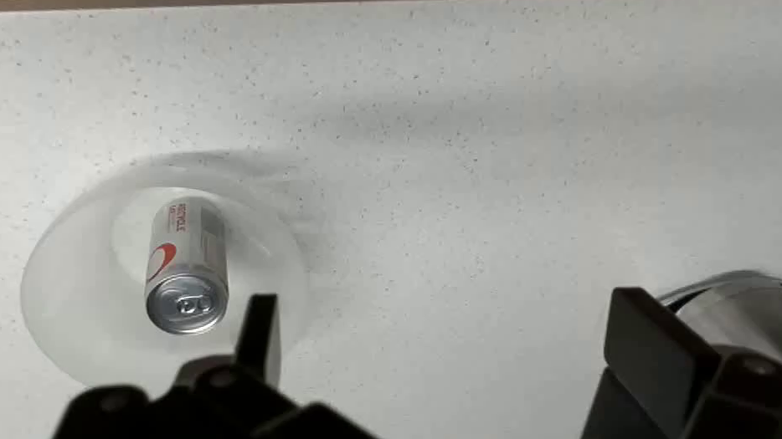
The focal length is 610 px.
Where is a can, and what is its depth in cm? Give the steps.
Position in the image: (189, 258)
Edges: (147, 266), (226, 266)
Size in the image = 226 - 147 = 79 px
Real size ~ 5.3 cm
Distance from the camera = focal length * real size / size in the image = 610 * 5.3 / 79 = 40.9 cm
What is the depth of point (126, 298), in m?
0.52
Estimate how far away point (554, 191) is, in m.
0.55
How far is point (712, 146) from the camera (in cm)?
54.6
